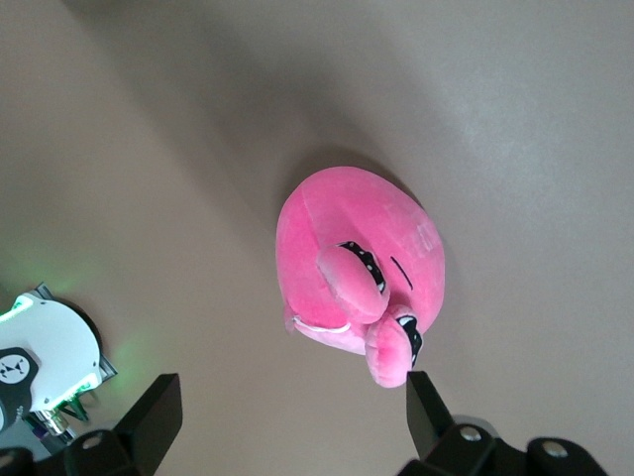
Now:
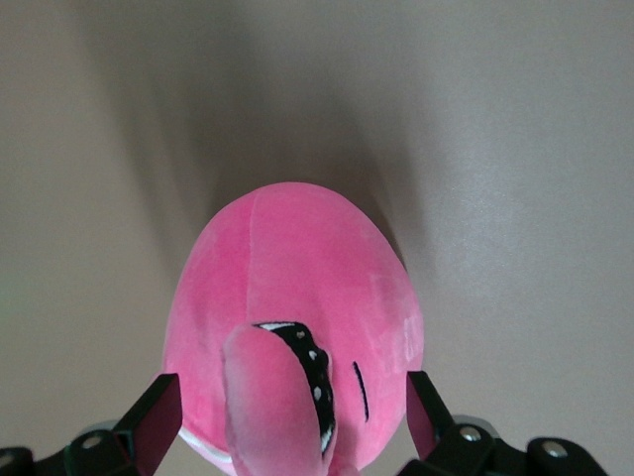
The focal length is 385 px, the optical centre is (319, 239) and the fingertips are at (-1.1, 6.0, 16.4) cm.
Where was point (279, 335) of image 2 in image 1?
[341, 246]
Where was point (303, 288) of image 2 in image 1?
[347, 226]
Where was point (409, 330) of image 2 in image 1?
[423, 232]
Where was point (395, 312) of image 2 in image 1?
[408, 223]
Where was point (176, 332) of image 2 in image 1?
[287, 280]
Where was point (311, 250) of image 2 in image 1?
[344, 204]
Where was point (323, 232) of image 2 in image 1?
[348, 192]
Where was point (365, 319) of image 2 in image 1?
[389, 232]
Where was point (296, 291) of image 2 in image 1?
[344, 229]
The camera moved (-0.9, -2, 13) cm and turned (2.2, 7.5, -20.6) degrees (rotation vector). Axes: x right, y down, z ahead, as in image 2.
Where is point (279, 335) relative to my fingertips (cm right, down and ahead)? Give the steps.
Match in image 1: (341, 246)
Lens distortion: small
Corrected for the turn = (341, 246) rotated by (-2.2, -7.5, 20.6) degrees = (285, 259)
Shift in y = 259 − 335 = -76 px
Pixels from centre = 259 − 239 = 20 px
Depth = (focal length × move down − pixels from centre × move ahead) ÷ shift = (385 × (-2) − 20 × 13) ÷ (-76) = (-770 − 260) ÷ (-76) = -1030 ÷ (-76) = 13.6 cm
Right of the camera = (x − centre x) × depth ÷ focal length = (279 − 319) × 13.6 ÷ 385 = -1.4 cm
Down from the camera = (y − centre y) × depth ÷ focal length = (335 − 239) × 13.6 ÷ 385 = 3.4 cm
Offset = (right, down, depth) − fingertips = (-1.4, 3.4, 13.6) − (-1.1, 6.0, 16.4) = (-0.3, -2.6, -2.8) cm
Would closing now pinch that exact spot? no
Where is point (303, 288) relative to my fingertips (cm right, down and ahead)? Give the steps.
Match in image 1: (347, 226)
Lens distortion: small
Corrected for the turn = (347, 226) rotated by (-2.2, -7.5, 20.6) degrees = (298, 242)
Shift in y = 242 − 288 = -46 px
Pixels from centre = 242 − 239 = 3 px
Depth = (focal length × move down − pixels from centre × move ahead) ÷ shift = (385 × (-2) − 3 × 13) ÷ (-46) = (-770 − 39) ÷ (-46) = -809 ÷ (-46) = 17.6 cm
Right of the camera = (x − centre x) × depth ÷ focal length = (303 − 319) × 17.6 ÷ 385 = -0.7 cm
Down from the camera = (y − centre y) × depth ÷ focal length = (288 − 239) × 17.6 ÷ 385 = 2.2 cm
Offset = (right, down, depth) − fingertips = (-0.7, 2.2, 17.6) − (-1.1, 6.0, 16.4) = (0.4, -3.8, 1.2) cm
Would closing now pinch that exact spot? no
